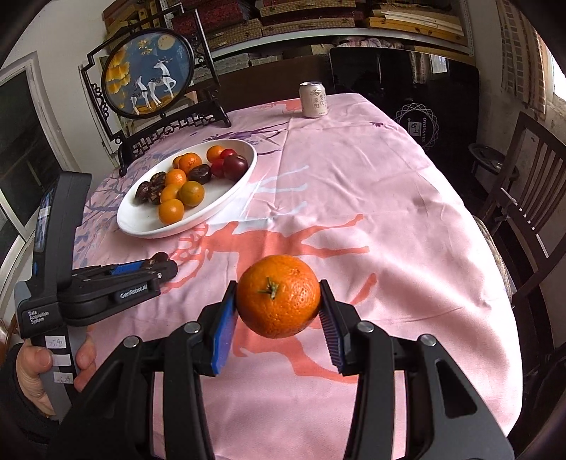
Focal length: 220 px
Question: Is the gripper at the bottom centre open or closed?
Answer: Closed around an object

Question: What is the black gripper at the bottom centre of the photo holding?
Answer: An orange

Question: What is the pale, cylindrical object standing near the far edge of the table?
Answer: A drink can

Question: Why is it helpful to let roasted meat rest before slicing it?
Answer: Resting helps the meat keep more of its juices when it is cut.

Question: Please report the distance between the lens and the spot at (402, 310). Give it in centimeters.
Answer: 14

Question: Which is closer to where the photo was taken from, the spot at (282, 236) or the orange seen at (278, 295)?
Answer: orange seen at (278, 295)

